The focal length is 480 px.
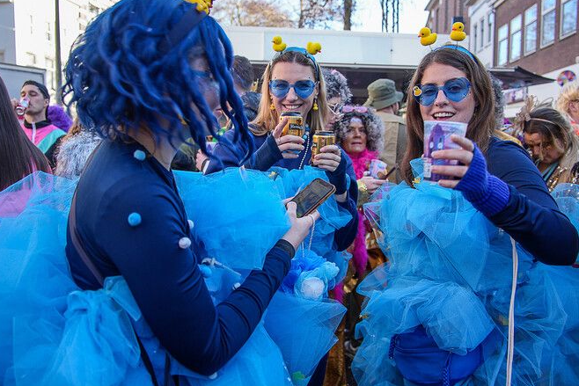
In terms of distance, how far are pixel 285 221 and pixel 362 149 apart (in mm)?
2969

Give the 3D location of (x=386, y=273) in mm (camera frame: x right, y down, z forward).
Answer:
(459, 378, 2276)

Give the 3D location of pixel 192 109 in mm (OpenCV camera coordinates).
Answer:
(-253, -218, 1252)

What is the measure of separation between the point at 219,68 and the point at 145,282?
604mm

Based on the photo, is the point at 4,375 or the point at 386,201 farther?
the point at 386,201

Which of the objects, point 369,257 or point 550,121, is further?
point 369,257

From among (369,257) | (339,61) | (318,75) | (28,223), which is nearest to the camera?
(28,223)

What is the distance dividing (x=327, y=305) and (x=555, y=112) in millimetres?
2692

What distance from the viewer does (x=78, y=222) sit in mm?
1216

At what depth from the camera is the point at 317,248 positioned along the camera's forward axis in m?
2.46

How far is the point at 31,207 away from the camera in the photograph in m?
1.55

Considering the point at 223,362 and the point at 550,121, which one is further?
the point at 550,121

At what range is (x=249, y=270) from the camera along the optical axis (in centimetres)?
152

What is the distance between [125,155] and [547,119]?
3.17 meters

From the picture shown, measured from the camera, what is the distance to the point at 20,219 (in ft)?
4.88

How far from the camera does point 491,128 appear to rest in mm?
2094

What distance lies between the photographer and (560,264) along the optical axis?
1.74 m

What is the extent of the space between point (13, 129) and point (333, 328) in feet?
7.00

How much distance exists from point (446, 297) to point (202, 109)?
118cm

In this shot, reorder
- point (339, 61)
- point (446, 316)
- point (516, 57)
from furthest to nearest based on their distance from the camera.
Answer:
1. point (516, 57)
2. point (339, 61)
3. point (446, 316)

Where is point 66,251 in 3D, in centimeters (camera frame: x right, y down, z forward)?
(-63, 17, 136)

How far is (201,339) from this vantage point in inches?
46.3

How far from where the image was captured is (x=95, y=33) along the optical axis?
1255mm
